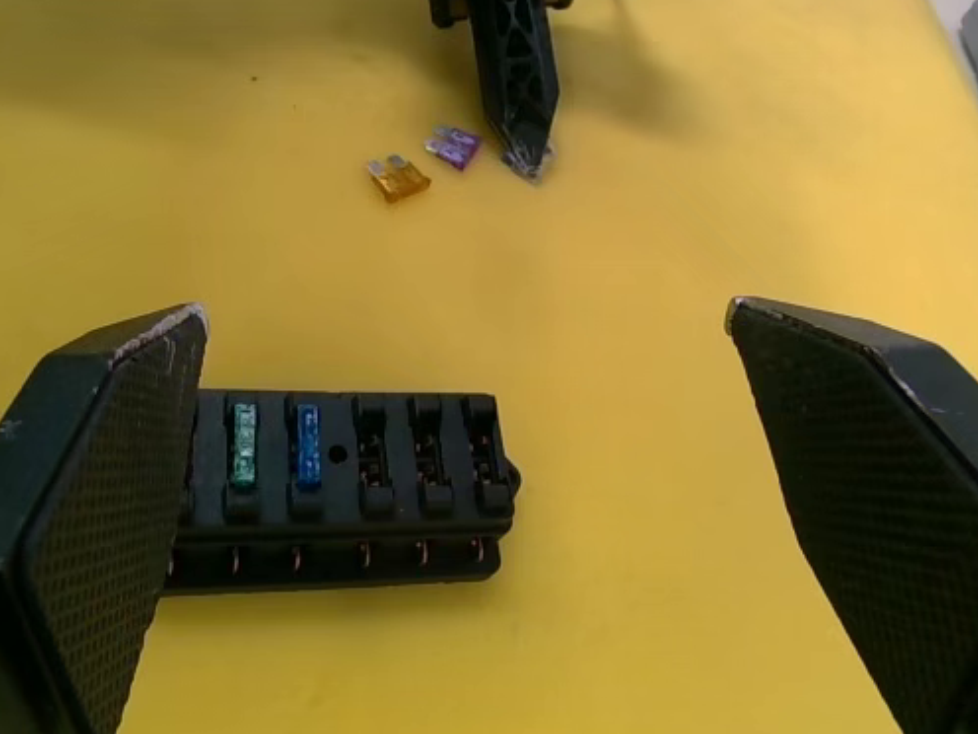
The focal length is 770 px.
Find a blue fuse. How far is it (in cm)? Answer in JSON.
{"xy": [306, 415], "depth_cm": 18.4}
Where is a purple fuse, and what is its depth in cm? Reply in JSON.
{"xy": [454, 145], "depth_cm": 28.8}
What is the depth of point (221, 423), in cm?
18.3
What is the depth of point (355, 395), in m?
0.20
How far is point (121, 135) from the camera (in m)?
0.25
